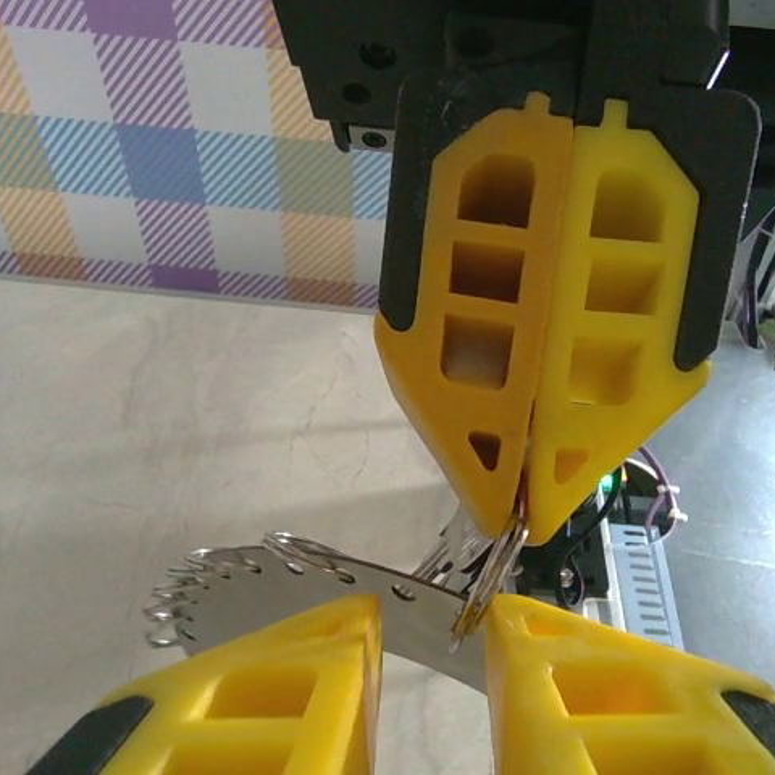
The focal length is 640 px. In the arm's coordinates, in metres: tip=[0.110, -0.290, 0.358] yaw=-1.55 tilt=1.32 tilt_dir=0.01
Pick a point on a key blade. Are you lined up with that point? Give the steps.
Key blade: at (325, 585)
Where the gripper would land if lowered vertically: (429, 654)
Error right in the image ≈ -0.018 m
Error up in the image ≈ 0.014 m
Image right, in the arm's axes = (cos(yaw), sin(yaw)) = (cos(-1.55), sin(-1.55)) = (0.021, -1.000)
Image up, in the arm's axes = (-sin(yaw), cos(yaw)) = (1.000, 0.021)
Move = error right × image right + error up × image up = -0.018 × (0.021, -1.000) + 0.014 × (1.000, 0.021) = (0.014, 0.018) m
New position = tip + move = (0.110, -0.290) + (0.014, 0.018) = (0.124, -0.272) m
Length of the move = √(0.014² + 0.018²) = 0.023 m
Lined up (within 0.02 m)? 0.023 ≥ 0.02, so no
